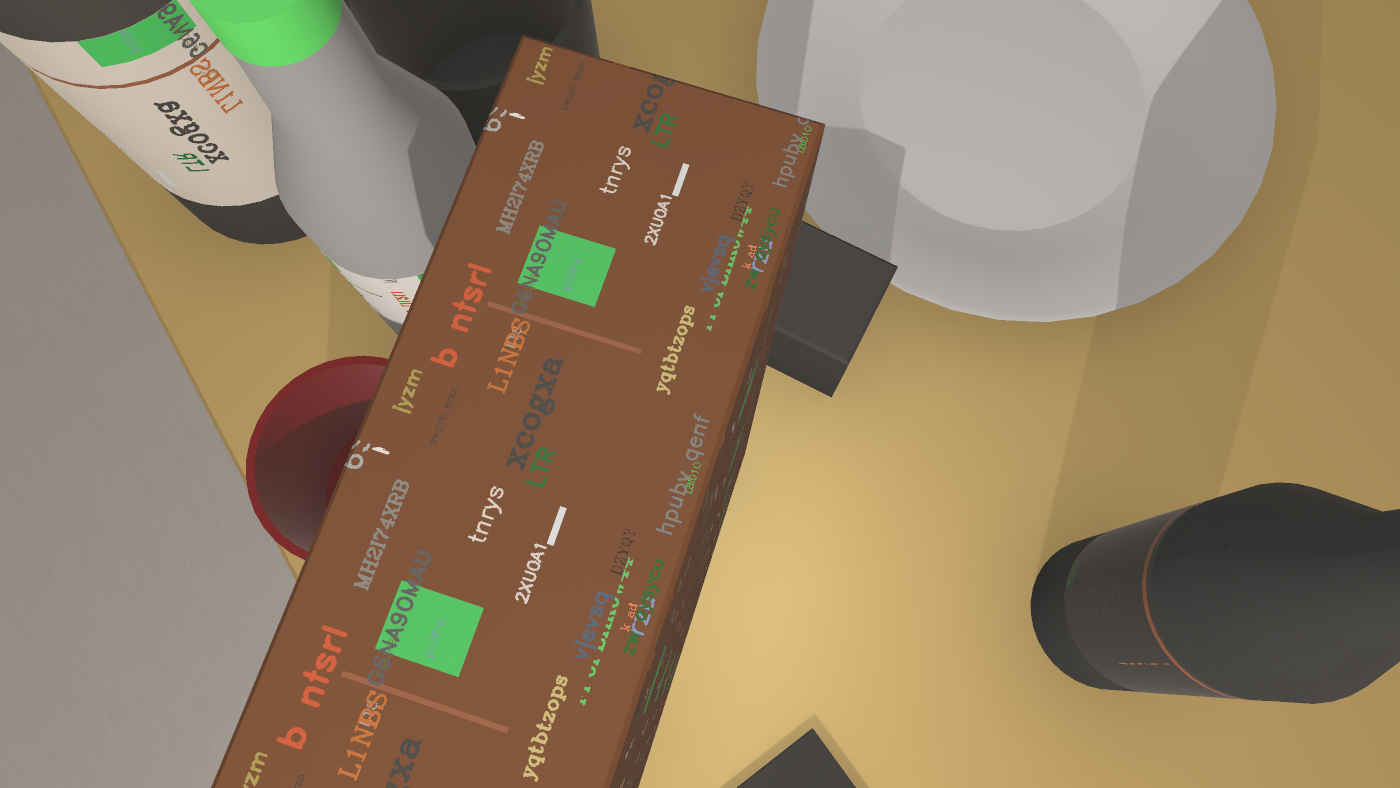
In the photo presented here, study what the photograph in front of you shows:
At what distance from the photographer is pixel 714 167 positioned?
0.166 meters

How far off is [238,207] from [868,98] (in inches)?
10.74

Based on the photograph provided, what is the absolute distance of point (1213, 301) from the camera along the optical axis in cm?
45.6

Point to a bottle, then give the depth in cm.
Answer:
(350,141), 27.8 cm

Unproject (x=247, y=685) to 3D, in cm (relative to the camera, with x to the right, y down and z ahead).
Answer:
(-49.5, 31.9, 115.1)

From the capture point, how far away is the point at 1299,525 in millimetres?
264

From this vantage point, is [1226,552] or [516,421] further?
[1226,552]

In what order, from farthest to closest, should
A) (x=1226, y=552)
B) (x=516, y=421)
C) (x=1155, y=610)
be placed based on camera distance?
(x=1155, y=610)
(x=1226, y=552)
(x=516, y=421)

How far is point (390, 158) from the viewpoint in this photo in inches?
11.36

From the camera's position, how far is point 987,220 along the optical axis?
1.510ft

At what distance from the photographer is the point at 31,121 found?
1.317 metres

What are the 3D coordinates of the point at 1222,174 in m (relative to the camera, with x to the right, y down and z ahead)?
(0.224, -0.094, 0.451)

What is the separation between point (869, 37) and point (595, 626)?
1.303 feet

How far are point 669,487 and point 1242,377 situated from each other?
0.377m

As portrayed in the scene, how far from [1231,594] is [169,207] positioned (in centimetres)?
43.9

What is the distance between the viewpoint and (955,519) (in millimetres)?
432

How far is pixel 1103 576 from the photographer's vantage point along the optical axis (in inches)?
13.81

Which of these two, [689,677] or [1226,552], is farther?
[689,677]
